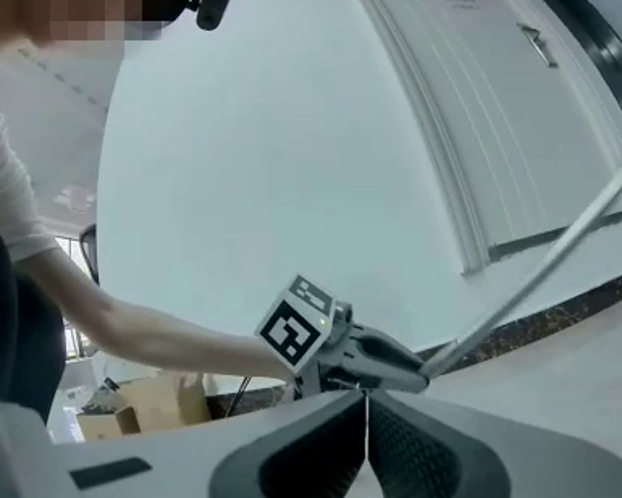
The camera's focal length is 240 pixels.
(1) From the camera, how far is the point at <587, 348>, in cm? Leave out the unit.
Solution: 36.4
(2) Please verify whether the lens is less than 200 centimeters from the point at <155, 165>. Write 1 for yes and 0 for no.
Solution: 1
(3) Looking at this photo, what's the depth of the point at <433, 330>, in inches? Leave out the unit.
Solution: 25.8
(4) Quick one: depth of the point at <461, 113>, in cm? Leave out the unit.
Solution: 68.9
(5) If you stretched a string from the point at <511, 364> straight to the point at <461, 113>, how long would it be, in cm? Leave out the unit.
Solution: 85.2
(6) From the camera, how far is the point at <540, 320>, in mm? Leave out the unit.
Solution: 551
